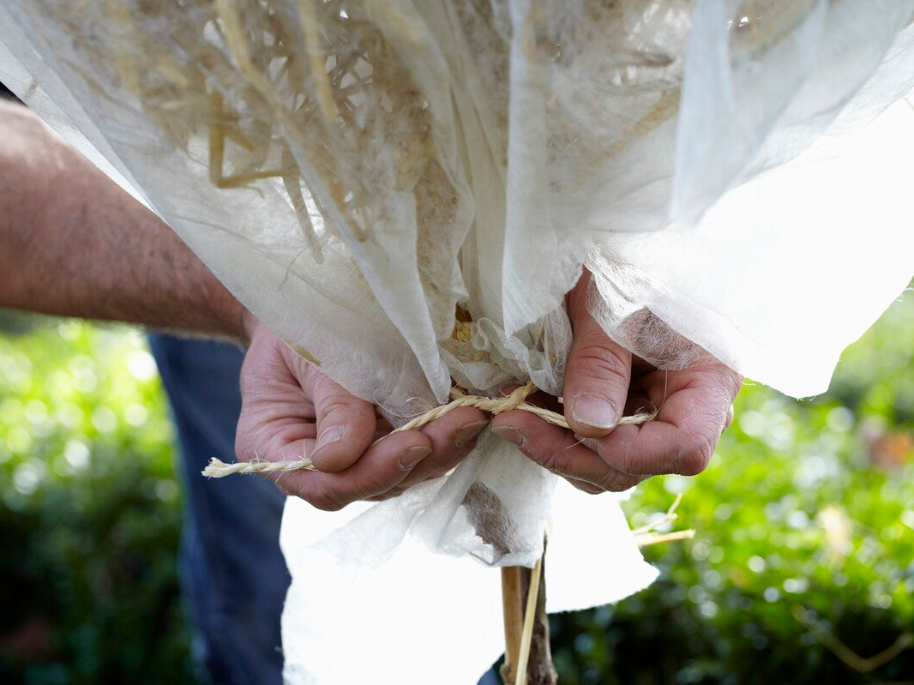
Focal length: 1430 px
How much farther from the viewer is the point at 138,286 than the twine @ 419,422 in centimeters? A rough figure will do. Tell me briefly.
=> How much farther the point at 138,286 is than the twine @ 419,422 from the camera: 19cm.
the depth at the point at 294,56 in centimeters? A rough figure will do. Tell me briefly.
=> The camera sees the point at 294,56 at a depth of 48cm.
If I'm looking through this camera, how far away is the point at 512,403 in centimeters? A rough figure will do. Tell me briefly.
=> Measured from the camera, the point at 512,403 is 55cm away.
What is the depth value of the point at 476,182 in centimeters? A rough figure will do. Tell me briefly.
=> The camera sees the point at 476,182 at a depth of 51cm.
